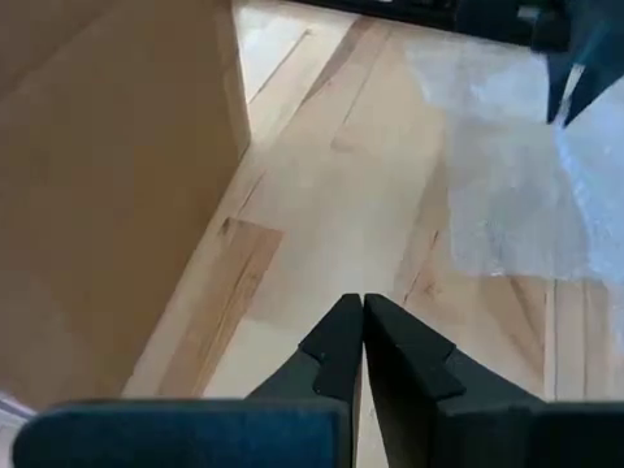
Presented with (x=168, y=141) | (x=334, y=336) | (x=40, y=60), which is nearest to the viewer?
(x=334, y=336)

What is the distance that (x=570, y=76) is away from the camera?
303 mm

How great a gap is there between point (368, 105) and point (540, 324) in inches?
9.39

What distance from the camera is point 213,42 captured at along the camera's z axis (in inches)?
10.33

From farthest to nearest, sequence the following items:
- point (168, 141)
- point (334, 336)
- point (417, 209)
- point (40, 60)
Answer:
1. point (417, 209)
2. point (168, 141)
3. point (40, 60)
4. point (334, 336)

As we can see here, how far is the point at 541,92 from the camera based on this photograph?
0.406 meters

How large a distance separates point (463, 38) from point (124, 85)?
41.3 centimetres

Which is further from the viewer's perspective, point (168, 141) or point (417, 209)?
point (417, 209)

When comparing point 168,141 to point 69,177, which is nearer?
point 69,177

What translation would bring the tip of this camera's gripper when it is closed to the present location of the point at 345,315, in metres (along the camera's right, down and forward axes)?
(-0.006, -0.003, -0.020)

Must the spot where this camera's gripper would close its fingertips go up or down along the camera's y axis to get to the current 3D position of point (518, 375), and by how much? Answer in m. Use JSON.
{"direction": "down", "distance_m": 0.061}

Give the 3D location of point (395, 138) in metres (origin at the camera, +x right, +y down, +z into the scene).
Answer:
(0.073, -0.083, 0.363)

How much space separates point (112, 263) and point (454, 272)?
20.5 cm

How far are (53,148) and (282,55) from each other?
335 mm

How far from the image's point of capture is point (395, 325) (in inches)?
3.30

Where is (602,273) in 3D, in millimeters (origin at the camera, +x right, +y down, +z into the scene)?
(198, 27, 278)

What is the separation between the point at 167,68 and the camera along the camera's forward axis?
8.59 inches

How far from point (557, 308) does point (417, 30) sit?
1.180 ft

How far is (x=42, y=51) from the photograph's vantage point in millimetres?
144

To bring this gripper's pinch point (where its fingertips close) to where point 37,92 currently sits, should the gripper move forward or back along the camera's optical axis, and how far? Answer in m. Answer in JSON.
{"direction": "forward", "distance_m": 0.036}

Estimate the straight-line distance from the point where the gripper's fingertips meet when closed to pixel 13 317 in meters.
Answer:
0.128

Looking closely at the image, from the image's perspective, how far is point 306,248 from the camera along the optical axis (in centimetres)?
29.0

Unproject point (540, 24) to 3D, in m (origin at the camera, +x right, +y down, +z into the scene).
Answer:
(0.150, -0.138, 0.271)

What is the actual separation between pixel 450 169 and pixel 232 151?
0.572ft

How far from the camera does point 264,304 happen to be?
0.263 metres

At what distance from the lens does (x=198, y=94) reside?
25.6cm

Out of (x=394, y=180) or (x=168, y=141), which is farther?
(x=394, y=180)
